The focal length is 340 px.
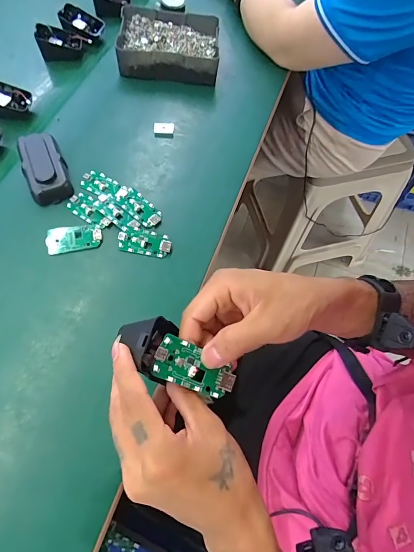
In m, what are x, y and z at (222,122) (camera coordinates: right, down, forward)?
(0.024, -0.244, 0.539)

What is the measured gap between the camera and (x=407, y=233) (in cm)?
134.3

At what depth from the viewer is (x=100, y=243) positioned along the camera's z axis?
16.42 inches

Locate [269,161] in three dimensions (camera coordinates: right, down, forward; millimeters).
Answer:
(149, -277, 815)

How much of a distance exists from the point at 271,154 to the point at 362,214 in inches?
21.34

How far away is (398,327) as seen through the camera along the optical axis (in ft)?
0.971

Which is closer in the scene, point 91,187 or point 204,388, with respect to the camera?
point 204,388

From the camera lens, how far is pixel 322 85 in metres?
0.669

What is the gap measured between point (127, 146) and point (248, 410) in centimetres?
43.9

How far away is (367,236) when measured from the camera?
110.4 cm

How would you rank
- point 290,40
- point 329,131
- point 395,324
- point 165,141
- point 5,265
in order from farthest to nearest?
point 329,131 → point 290,40 → point 165,141 → point 5,265 → point 395,324

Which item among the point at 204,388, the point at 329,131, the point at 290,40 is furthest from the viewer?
the point at 329,131

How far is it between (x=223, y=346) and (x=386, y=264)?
121.5 centimetres

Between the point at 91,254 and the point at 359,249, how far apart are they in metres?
1.006

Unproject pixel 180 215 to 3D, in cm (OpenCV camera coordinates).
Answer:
(-3.5, -8.0, 44.7)

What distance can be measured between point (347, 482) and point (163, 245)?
35.0 centimetres

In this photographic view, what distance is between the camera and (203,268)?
1.405ft

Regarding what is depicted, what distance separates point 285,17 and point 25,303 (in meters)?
0.580

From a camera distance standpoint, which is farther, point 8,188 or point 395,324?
point 8,188

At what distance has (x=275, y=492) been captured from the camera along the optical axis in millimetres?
432

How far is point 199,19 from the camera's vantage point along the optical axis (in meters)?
0.577

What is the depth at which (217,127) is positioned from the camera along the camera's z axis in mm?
534

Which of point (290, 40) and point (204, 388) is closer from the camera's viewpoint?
point (204, 388)
